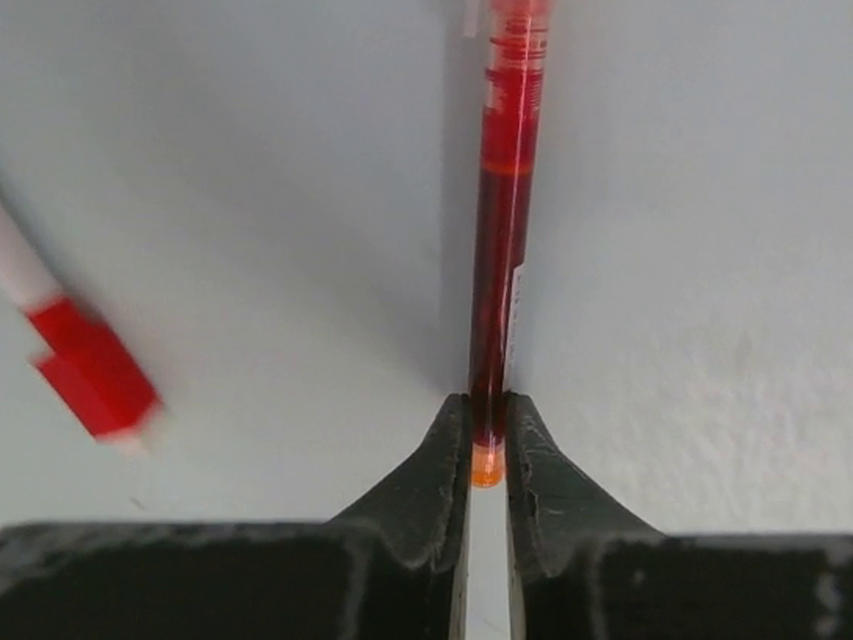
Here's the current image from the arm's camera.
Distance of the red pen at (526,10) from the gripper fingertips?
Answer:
81 millimeters
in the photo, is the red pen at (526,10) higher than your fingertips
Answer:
yes
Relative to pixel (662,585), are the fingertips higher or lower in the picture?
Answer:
higher
